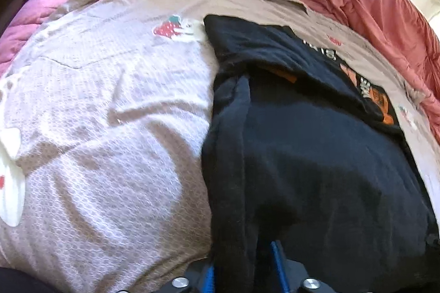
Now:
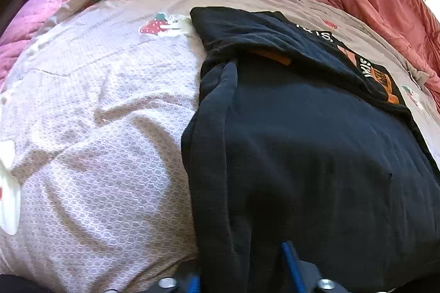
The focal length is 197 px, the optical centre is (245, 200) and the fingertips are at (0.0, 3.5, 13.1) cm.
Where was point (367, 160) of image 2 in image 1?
[360, 179]
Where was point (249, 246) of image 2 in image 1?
[254, 252]
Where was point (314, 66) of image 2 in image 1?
[318, 86]
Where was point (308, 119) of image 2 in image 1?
[311, 139]
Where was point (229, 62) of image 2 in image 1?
[241, 77]
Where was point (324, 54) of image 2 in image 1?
[328, 74]
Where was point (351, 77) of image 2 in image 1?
[351, 98]
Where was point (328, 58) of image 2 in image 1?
[331, 78]
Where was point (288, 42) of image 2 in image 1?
[296, 60]
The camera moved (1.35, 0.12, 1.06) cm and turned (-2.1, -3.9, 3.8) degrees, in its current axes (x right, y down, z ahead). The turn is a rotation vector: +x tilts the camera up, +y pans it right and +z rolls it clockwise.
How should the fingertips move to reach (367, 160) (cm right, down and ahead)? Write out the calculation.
Same point in image 1: (360, 179)
Lens distortion: too large to triangulate
Depth by eye ~ 14.5 cm
Right of the camera ~ 10.6 cm
Down from the camera ~ -3.5 cm
Offset = (right, down, depth) - fingertips = (10.6, -3.5, 14.5) - (0.0, 3.5, 13.1) = (10.6, -7.0, 1.4) cm
Between the fingers? no
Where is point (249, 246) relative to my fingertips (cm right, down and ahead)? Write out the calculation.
Same point in image 1: (254, 252)
Lens distortion: small
Without the rotation = (254, 252) rotated by (2.1, 3.9, -3.8) degrees = (271, 243)
Disparity in x = 271 - 249 = 22 px
Pixels from centre = 271 - 245 = 26 px
Depth = (focal length * move right - pixels from centre * move ahead) / disparity = (197 * 1.35 - 26 * 1.06) / 22 = (265.95 - 27.56) / 22 = 238.39 / 22 = 10.8 cm
Right of the camera = (x - centre x) * depth / focal length = (249 - 245) * 10.8 / 197 = 0.2 cm
Down from the camera = (y - centre y) * depth / focal length = (246 - 200) * 10.8 / 197 = 2.5 cm
Offset = (right, down, depth) - fingertips = (0.2, 2.5, 10.8) - (0.0, 3.5, 13.1) = (0.2, -1.0, -2.3) cm
Between the fingers? maybe
